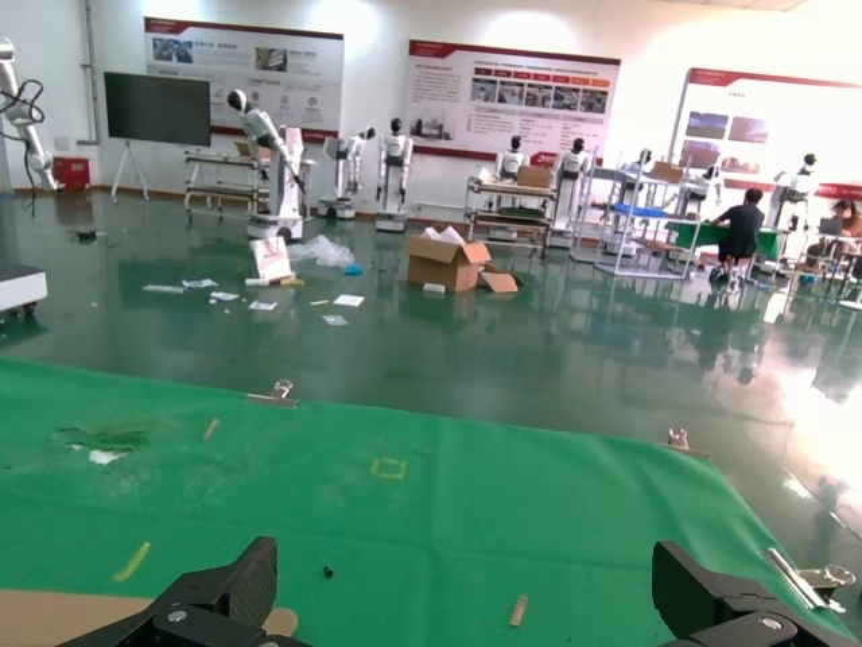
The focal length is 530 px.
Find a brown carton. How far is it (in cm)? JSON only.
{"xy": [438, 262], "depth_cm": 419.6}
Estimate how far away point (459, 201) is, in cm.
716.7
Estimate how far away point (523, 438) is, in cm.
73.5
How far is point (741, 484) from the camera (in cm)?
233.6
